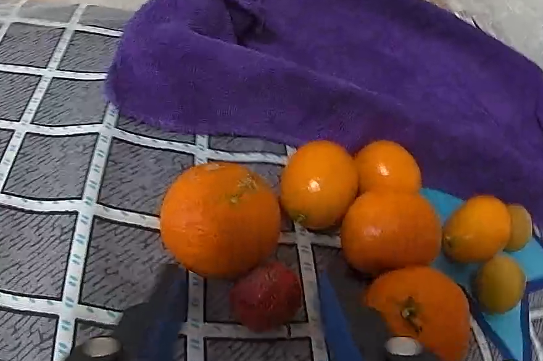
Question: Which 3D move takes the purple towel at 300,49 to the red fruit at 265,296, stated as camera left/right, up/down and forward/back distances?
A. left: 26 mm, down: 118 mm, back: 116 mm
B. right: 26 mm, down: 118 mm, back: 116 mm
C. left: 26 mm, up: 118 mm, back: 116 mm
D. right: 26 mm, up: 118 mm, back: 116 mm
Answer: A. left: 26 mm, down: 118 mm, back: 116 mm

Question: I need to know whether the red fruit at 265,296 is too wide for fingers that open to 10 mm. Is it?
A. No
B. Yes
Answer: B. Yes

